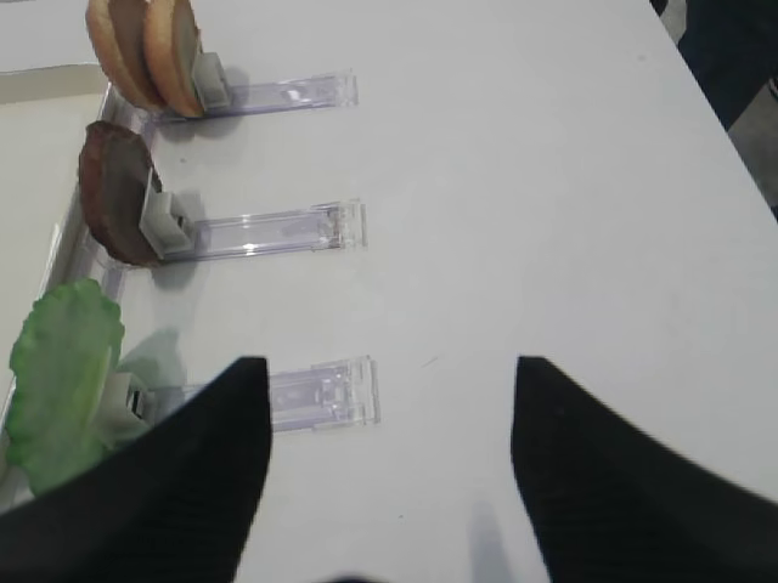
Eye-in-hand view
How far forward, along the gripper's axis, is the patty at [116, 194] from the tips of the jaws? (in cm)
About 23.7 centimetres, forward only.

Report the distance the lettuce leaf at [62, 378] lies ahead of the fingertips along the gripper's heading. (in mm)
138 millimetres in the pointing direction.

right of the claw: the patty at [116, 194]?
No

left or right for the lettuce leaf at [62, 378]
That's left.

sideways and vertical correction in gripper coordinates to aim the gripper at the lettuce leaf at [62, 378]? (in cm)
It's 15.3 centimetres to the left and 8.1 centimetres down in the gripper's frame.

